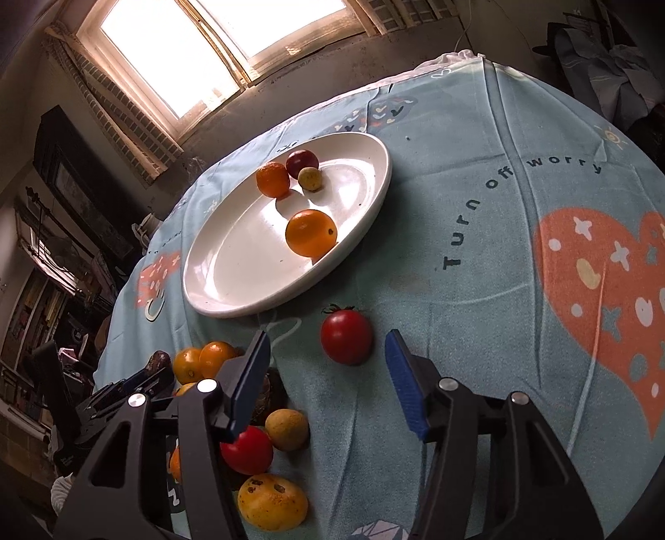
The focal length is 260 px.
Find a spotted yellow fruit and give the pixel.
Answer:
(272,503)

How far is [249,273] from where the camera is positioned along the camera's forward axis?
0.244 m

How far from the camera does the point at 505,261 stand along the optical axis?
0.119m

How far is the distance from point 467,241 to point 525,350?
0.076m

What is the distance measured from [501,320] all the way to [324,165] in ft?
0.848

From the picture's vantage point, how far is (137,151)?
0.845 m

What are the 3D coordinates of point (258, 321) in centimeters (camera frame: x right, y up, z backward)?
(-5.8, -4.1, -20.2)

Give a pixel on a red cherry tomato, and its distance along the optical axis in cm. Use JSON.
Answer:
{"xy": [346, 337], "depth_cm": 13.3}

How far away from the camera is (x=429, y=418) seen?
0.211 ft

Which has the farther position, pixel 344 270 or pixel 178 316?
pixel 178 316

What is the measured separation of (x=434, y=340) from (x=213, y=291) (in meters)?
0.216

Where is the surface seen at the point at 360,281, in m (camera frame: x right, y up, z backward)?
(0.021, -0.007, -0.174)

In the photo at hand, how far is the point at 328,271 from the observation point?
172 millimetres

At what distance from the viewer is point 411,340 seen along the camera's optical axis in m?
0.127

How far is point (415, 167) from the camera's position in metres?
0.205

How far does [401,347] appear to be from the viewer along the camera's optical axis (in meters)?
0.099

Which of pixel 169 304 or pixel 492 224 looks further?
pixel 169 304

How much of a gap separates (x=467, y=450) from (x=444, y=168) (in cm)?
20.1

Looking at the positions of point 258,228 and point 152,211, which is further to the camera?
point 152,211
